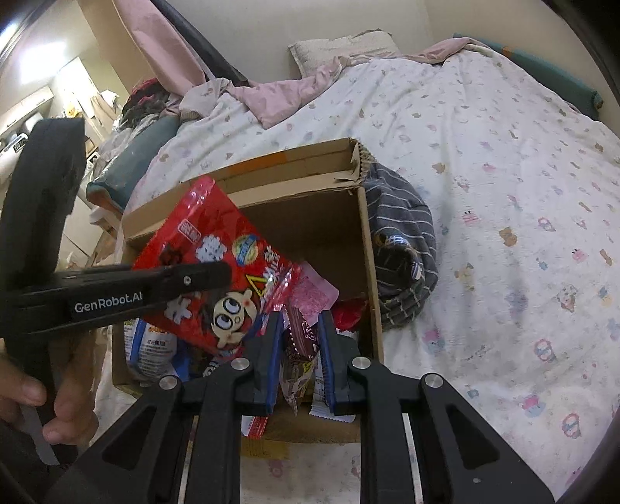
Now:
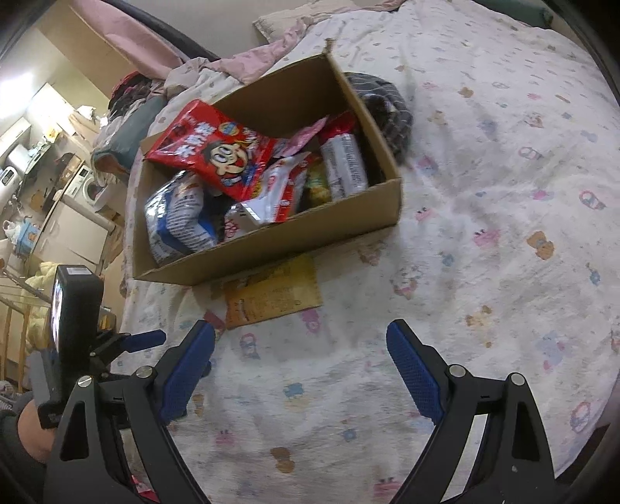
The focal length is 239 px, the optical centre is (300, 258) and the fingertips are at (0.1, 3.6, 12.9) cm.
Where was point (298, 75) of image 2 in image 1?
[323, 205]
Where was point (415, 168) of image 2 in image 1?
[420, 340]
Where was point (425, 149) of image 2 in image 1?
[438, 317]
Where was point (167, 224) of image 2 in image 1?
[139, 363]
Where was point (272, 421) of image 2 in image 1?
out of view
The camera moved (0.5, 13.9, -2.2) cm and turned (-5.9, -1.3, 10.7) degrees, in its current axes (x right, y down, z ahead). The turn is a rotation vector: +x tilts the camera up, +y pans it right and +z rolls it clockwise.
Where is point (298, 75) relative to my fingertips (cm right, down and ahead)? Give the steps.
In image 1: (323, 205)
Lens distortion: too large to triangulate
Depth ≈ 20.9 cm
Right of the camera ≈ -0.2 cm
Down from the camera ≈ -20.3 cm
From the fingertips = (right, down, depth) − fingertips = (-0.2, -20.3, 20.9) − (0.1, 3.6, 12.9) = (-0.3, -23.9, 8.0) cm
Between the fingers? no
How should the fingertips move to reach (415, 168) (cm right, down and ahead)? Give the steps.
In image 1: (420, 340)
Lens distortion: too large to triangulate
Depth ≈ 23.5 cm
Right of the camera ≈ 13.1 cm
Down from the camera ≈ -10.1 cm
From the fingertips = (right, down, depth) − fingertips = (13.1, -10.1, 23.5) − (0.1, 3.6, 12.9) = (13.0, -13.7, 10.6) cm
Between the fingers? no
